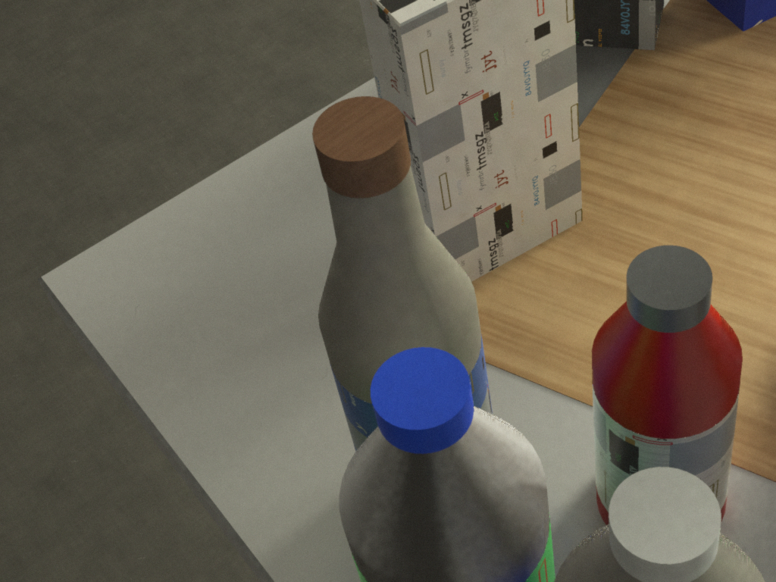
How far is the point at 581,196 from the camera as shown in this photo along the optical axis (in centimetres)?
67.7

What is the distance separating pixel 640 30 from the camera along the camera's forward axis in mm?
758

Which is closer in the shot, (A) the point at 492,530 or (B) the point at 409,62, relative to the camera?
(A) the point at 492,530

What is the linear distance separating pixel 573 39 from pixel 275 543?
10.45 inches

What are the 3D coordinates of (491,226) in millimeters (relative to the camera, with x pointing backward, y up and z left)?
(-654, 32, -51)

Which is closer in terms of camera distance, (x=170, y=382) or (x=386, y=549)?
(x=386, y=549)

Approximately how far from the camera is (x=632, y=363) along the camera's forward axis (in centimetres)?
48.3

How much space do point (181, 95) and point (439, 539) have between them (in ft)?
4.862

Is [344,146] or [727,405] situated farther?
[727,405]

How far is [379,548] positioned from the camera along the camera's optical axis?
421 millimetres

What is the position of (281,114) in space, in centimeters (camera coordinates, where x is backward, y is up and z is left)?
(-176.6, 23.6, 14.3)

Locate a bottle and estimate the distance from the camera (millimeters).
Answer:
[443, 483], 403 millimeters

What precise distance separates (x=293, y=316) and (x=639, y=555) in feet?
1.155

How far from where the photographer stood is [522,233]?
0.671 metres

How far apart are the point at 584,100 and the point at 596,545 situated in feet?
1.324

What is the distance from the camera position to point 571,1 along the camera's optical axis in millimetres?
580

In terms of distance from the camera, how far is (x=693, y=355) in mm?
475

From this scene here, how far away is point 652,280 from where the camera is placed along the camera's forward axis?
0.467m
